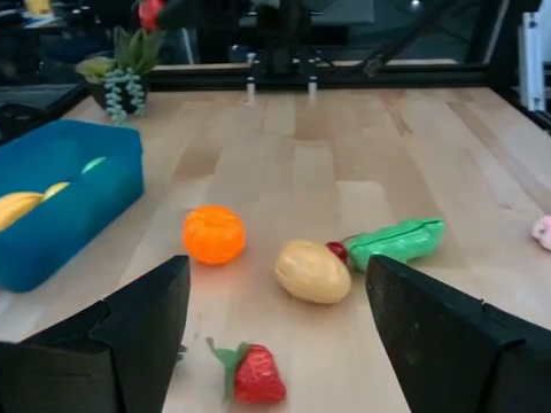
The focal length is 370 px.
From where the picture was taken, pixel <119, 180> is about 14in away.
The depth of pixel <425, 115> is 22in.
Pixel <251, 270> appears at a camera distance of 12in.
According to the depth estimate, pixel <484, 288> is 11in from the camera.
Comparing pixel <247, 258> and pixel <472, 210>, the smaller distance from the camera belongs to pixel <247, 258>.
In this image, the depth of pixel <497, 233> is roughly 14in.
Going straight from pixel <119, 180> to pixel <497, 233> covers 14in.
